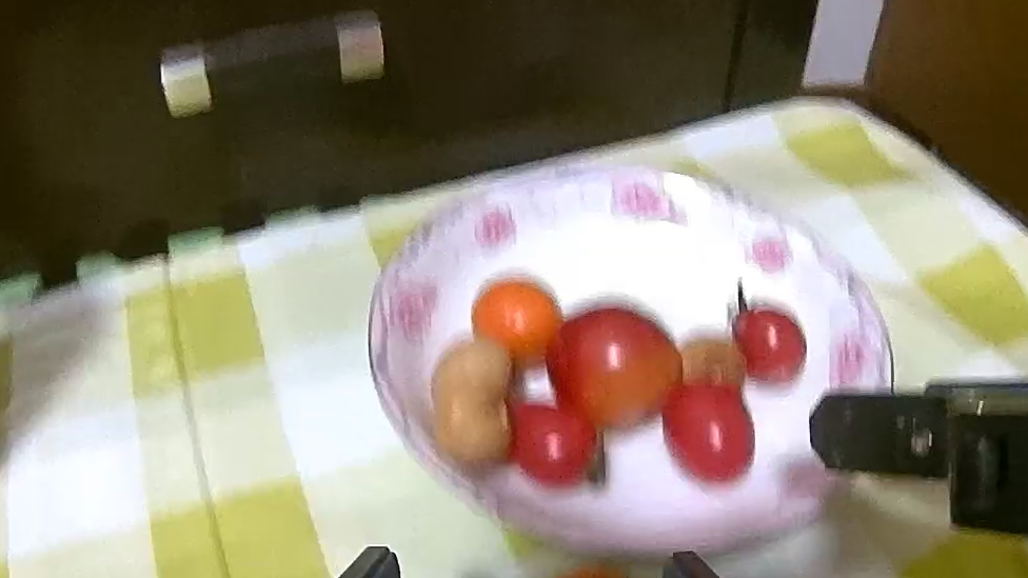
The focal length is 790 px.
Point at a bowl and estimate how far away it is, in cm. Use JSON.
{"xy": [657, 242], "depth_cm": 32.7}
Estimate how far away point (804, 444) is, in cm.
26.4
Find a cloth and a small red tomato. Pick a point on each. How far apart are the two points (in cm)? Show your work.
Cloth: pixel (160, 422), depth ≈ 27.0 cm
Small red tomato: pixel (705, 418), depth ≈ 24.5 cm
Gap across the image ≈ 19.2 cm
Depth gap = 27.0 - 24.5 = 2.5 cm
Distance = √(gap across the image² + depth gap²) = √(19.2² + 2.5²) = 19.4 cm
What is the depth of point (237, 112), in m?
0.305
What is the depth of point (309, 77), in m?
0.291
